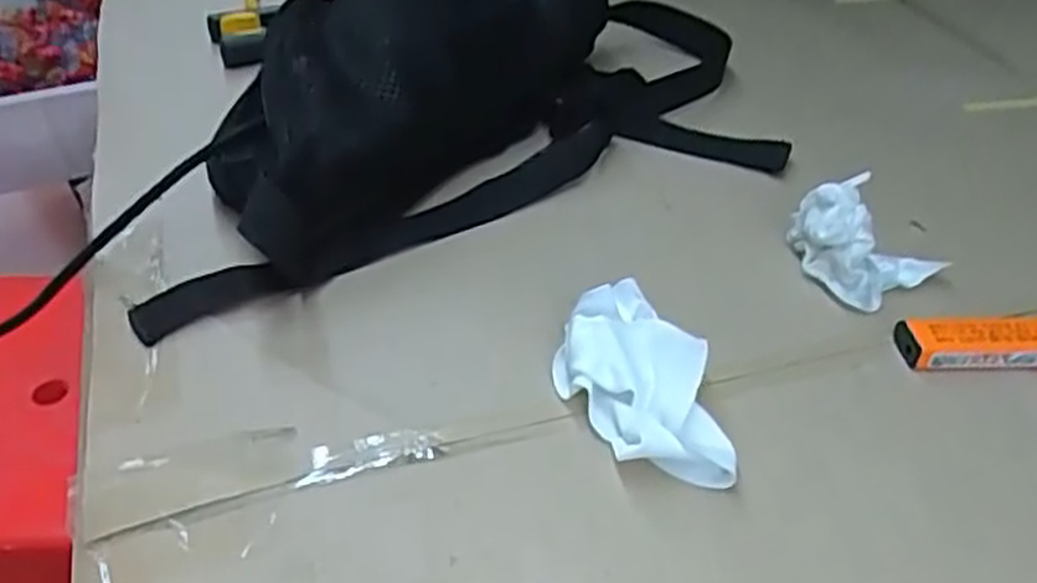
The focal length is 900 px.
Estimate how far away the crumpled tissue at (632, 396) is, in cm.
34.6
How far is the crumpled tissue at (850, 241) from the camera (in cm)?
41.9
